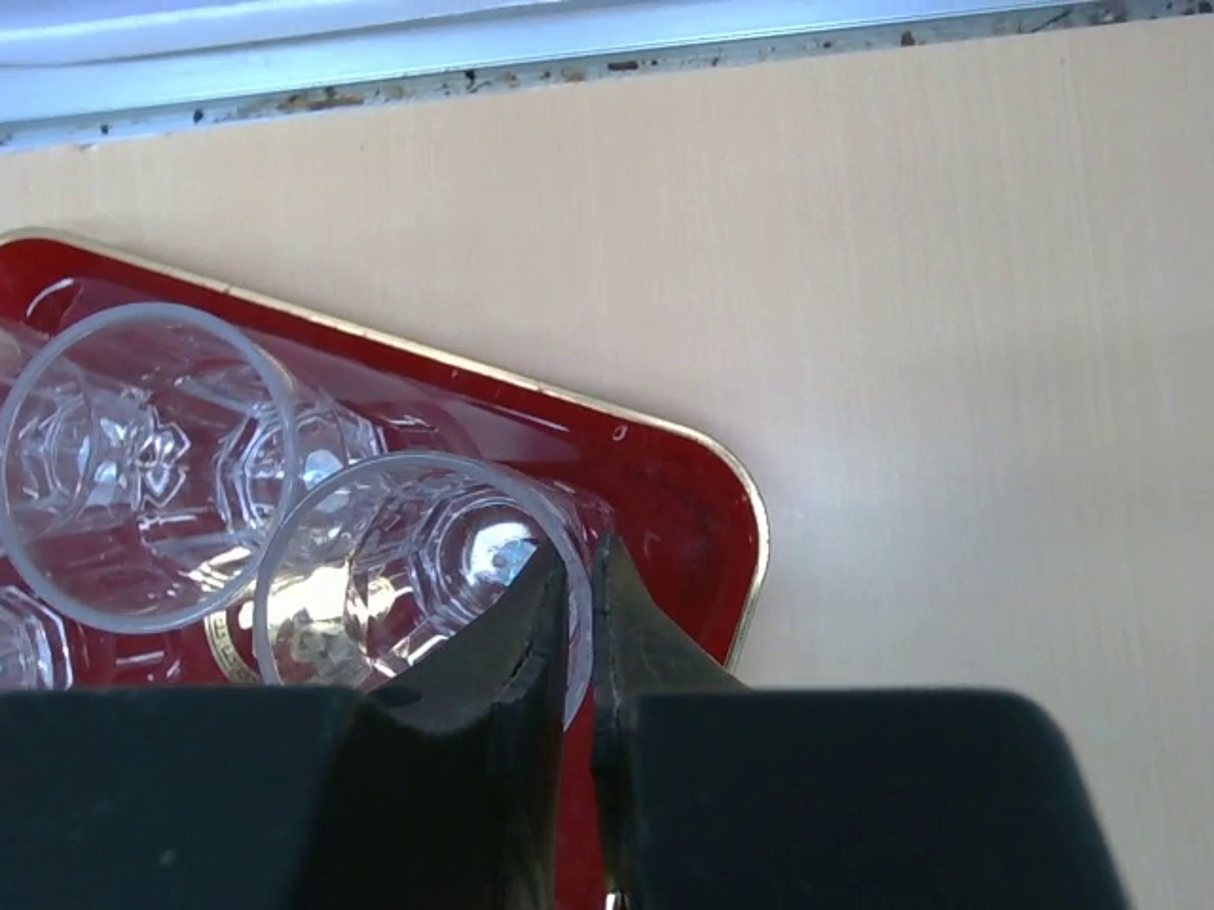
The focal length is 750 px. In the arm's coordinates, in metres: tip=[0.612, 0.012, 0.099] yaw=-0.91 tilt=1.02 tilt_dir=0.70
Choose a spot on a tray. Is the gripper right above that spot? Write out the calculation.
Tray: at (685, 501)
Where the gripper would land: (584, 557)
Gap right in the image ≈ 0.022 m
Gap up in the image ≈ 0.015 m
Image right, in the arm's axes = (cos(yaw), sin(yaw)) = (cos(-0.91), sin(-0.91)) = (0.614, -0.790)
Image up, in the arm's axes = (-sin(yaw), cos(yaw)) = (0.790, 0.614)
Move = gap right × image right + gap up × image up = 0.022 × (0.614, -0.790) + 0.015 × (0.790, 0.614) = (0.025, -0.008) m
New position = tip + move = (0.612, 0.012) + (0.025, -0.008) = (0.637, 0.004) m
Distance to move = √(0.025² + (-0.008)²) = 0.026 m
Lined up (within 0.02 m)? 0.026 ≥ 0.02, so no
